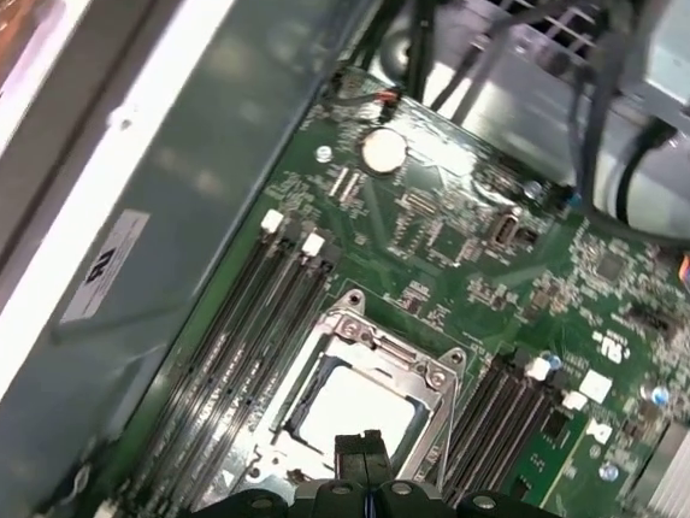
Estimate depth: the surface at (650, 225).
Roughly 0.246 m.
Estimate depth: the surface at (418, 295).
Roughly 0.226 m.
Estimate depth: the surface at (411, 454).
Roughly 0.222 m.
Estimate depth: the surface at (338, 252).
Roughly 0.205 m.
Estimate depth: the surface at (573, 134).
Roughly 0.245 m.
Estimate depth: the surface at (489, 329).
Roughly 0.228 m.
Find the distance between the surface at (489, 329) and the surface at (418, 295).
0.038 m or so.
